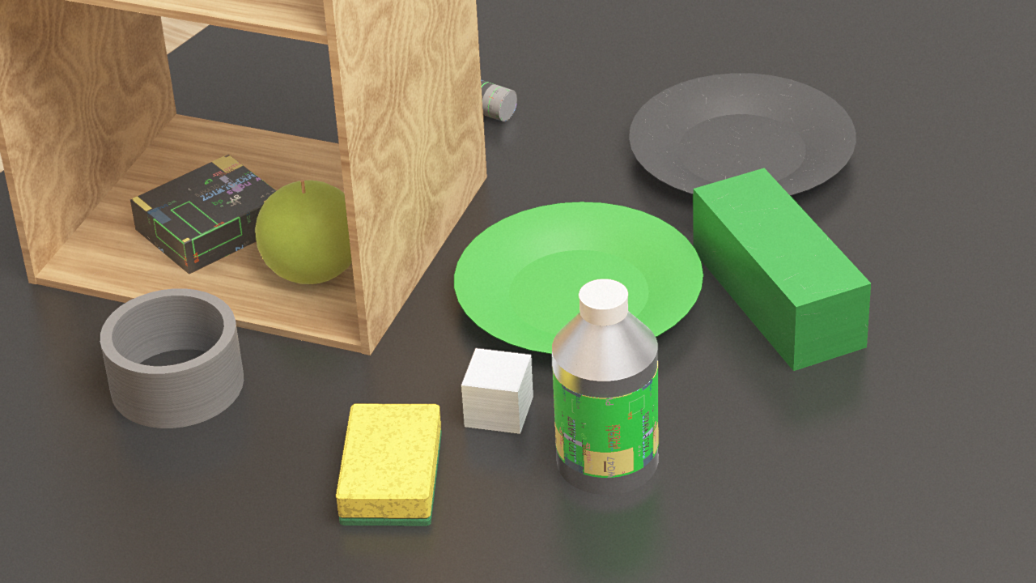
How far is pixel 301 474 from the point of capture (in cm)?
149.8

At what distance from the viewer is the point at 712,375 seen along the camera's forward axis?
1.559 metres

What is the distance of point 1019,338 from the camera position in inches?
62.04

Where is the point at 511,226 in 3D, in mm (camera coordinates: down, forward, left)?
(-48, 1675, 4)

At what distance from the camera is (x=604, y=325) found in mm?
1407

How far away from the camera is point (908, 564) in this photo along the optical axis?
141.0cm

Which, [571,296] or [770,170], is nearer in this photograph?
[571,296]

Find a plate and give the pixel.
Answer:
(742, 132)

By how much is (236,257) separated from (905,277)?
48.6 centimetres

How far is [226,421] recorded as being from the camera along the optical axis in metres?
1.543

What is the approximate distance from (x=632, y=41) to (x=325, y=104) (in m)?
0.263

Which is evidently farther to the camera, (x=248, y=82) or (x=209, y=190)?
(x=248, y=82)

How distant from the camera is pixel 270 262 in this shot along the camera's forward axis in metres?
1.621

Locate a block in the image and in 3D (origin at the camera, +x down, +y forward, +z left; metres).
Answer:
(781,269), at (-0.015, 1.557, -0.180)

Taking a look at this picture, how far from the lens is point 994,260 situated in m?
1.646

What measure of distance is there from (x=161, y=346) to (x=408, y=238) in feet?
0.621

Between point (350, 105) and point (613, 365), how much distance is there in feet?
0.800

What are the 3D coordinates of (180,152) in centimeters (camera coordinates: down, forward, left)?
(-10.9, 178.8, 26.4)
